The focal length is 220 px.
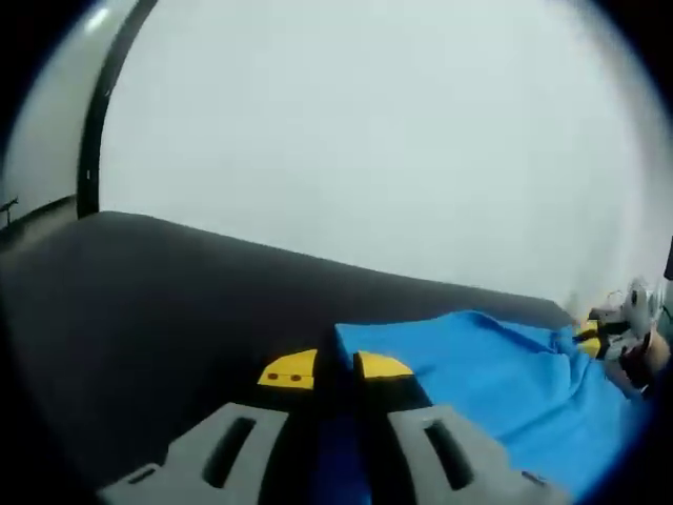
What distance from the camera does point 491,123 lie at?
272mm

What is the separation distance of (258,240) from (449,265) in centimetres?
33.1

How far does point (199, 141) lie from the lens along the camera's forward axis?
0.26 m

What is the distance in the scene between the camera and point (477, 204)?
328 millimetres

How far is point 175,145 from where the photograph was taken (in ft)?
0.84

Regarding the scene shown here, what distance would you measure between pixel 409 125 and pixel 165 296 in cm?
36.7

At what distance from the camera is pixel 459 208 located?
0.33 metres

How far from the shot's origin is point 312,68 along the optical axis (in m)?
0.24

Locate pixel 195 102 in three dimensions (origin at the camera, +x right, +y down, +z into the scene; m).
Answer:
(-0.232, -0.238, 0.234)

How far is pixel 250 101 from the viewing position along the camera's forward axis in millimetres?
249

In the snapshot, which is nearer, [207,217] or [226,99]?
[226,99]

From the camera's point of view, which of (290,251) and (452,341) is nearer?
(452,341)

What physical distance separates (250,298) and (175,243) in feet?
0.54

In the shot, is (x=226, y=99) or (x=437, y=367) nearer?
(x=437, y=367)

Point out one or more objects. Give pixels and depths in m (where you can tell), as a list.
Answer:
- black vertical strip [89,126]
- bright blue cloth [505,383]
- dark table [158,305]: 0.142 m
- pale wall [368,137]: 0.283 m

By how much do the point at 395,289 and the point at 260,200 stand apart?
23.4 cm

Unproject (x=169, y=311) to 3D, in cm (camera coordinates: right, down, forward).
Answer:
(-14.6, 5.0, 14.3)

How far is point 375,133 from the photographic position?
0.28 meters
